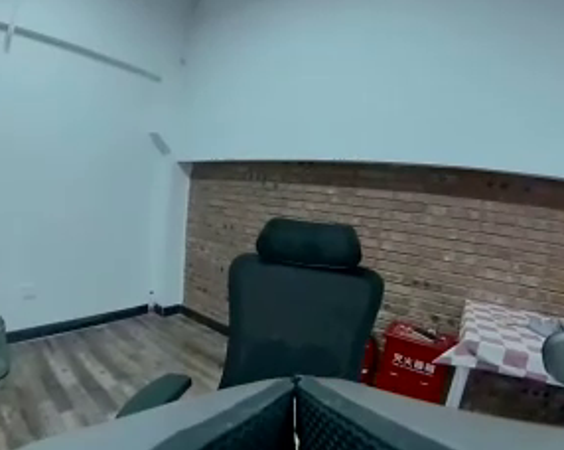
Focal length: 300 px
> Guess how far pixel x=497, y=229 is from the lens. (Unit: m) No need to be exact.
1.3
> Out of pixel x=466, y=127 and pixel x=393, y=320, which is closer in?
pixel x=466, y=127
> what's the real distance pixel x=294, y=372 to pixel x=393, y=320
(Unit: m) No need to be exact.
0.9
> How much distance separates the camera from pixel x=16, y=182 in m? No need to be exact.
1.5
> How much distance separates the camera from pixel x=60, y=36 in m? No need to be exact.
1.5
